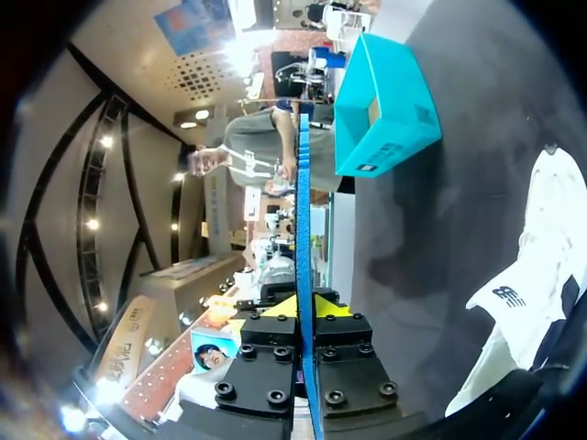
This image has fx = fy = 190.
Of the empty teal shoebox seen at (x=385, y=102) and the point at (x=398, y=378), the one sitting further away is the point at (x=398, y=378).
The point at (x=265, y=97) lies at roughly 16.7 ft from the camera.
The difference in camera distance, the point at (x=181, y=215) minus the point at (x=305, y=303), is 19.2 ft.
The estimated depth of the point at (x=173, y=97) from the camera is 13.3 ft.
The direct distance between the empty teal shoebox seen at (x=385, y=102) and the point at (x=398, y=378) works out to 2.1 ft.
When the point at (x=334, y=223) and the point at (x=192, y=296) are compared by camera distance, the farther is the point at (x=192, y=296).
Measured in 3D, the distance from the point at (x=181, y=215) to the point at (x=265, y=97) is 16.5 ft.
